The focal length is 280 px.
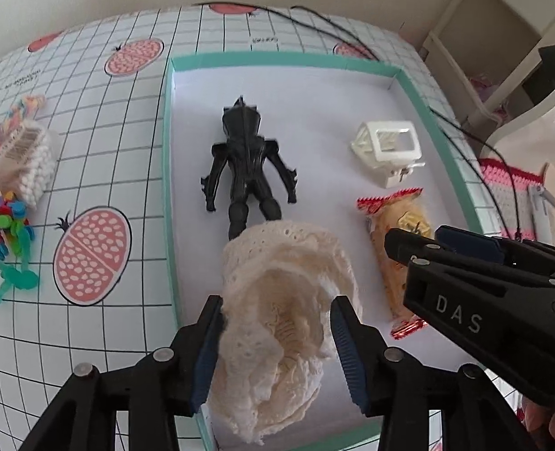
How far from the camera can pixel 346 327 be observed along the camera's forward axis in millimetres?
92

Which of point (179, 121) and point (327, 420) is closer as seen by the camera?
point (327, 420)

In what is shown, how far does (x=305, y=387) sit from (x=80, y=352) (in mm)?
150

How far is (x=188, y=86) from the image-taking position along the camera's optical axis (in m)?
0.23

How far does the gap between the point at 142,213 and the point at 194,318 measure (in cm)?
8.3

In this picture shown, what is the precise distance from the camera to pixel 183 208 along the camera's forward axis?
0.19m

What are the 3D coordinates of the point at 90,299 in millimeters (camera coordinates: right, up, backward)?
(-129, -50, -153)

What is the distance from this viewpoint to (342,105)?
0.25 m

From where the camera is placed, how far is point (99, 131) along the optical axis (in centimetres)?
19.6

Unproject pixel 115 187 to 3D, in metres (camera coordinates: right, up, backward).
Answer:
(-0.124, 0.030, -0.183)

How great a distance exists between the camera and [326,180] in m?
0.22

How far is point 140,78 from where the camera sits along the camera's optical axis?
0.22m

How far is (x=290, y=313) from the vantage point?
0.409 feet

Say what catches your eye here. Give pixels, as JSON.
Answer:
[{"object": "teal-rimmed white tray", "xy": [171, 176]}, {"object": "cream lace cloth", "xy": [282, 256]}, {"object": "white plastic clip", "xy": [390, 149]}]

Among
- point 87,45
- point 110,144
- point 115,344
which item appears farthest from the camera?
point 87,45

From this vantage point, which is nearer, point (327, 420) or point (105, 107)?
point (327, 420)

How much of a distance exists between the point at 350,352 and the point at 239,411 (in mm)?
62

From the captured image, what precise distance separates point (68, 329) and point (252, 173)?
17.1 cm
